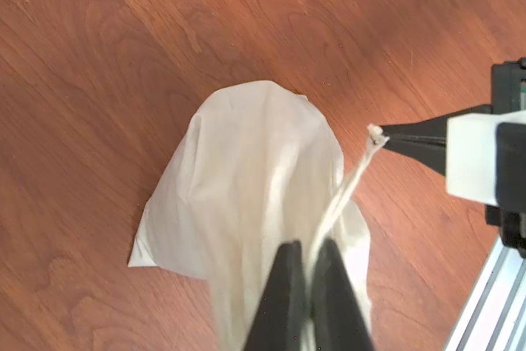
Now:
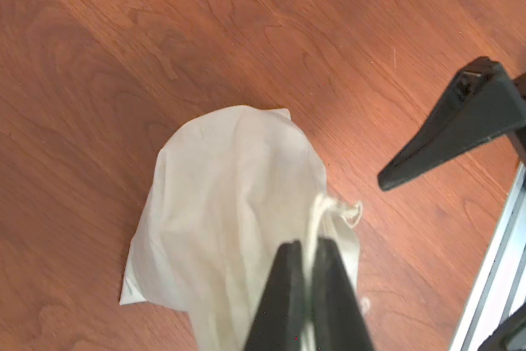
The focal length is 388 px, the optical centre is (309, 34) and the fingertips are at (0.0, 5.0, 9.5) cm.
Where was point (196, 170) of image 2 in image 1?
[225, 140]
